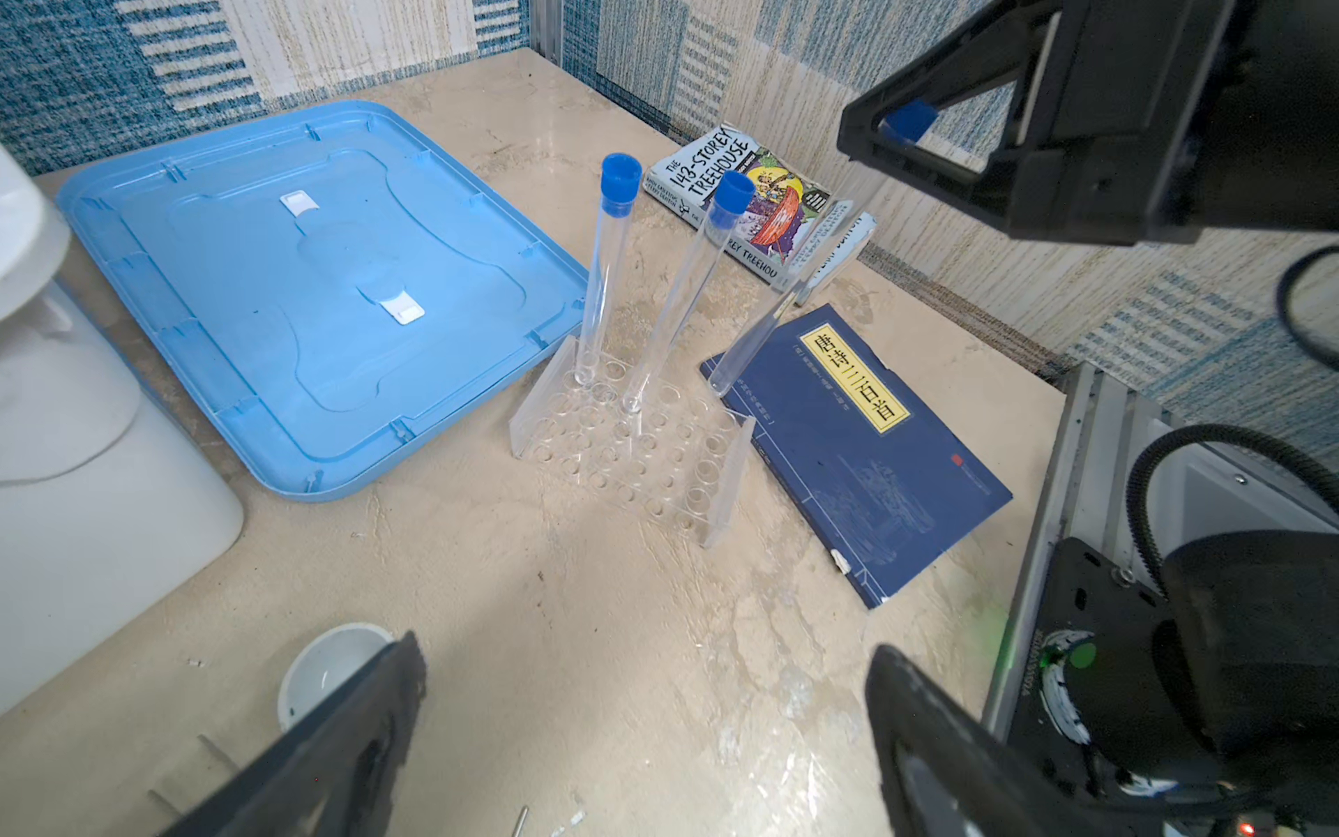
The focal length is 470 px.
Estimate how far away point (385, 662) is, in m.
0.086
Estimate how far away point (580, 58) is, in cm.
64.2
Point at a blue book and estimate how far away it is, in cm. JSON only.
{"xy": [890, 486], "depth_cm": 31.4}
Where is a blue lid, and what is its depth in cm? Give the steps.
Pixel: (341, 289)
Opposite edges: (172, 366), (455, 161)
Apparent size = √((455 - 172)² + (366 - 161)²) = 349 px
Physical size ≈ 26.0 cm
Distance = focal length · physical size / apparent size = 470 · 26.0 / 349 = 35.0 cm
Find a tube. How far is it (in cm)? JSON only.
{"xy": [732, 196], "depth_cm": 19.8}
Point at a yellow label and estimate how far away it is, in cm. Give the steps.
Pixel: (848, 370)
Opposite edges: (811, 331), (896, 424)
Apparent size = √((896 - 811)² + (424 - 331)²) = 126 px
Physical size ≈ 9.1 cm
Distance = focal length · physical size / apparent size = 470 · 9.1 / 126 = 33.9 cm
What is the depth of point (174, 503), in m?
0.195
